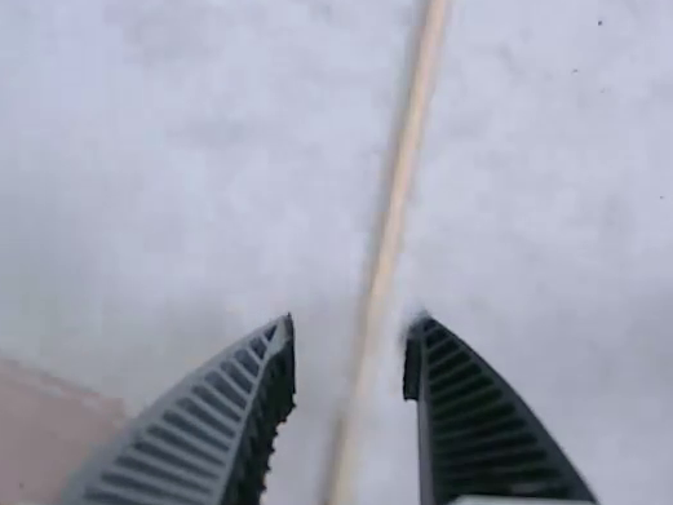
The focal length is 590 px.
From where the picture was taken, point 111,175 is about 16.3 centimetres away.
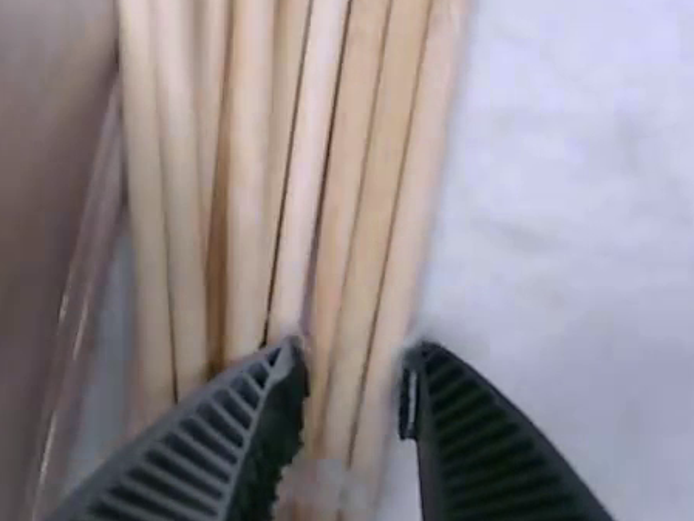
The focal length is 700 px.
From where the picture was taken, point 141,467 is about 10.1 centimetres away.
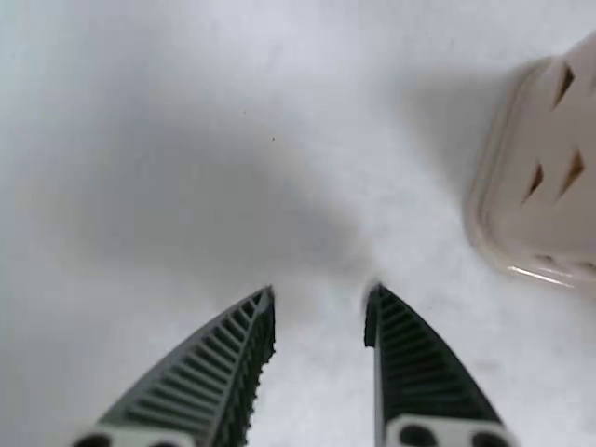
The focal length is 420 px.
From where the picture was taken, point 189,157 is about 14.7 centimetres away.
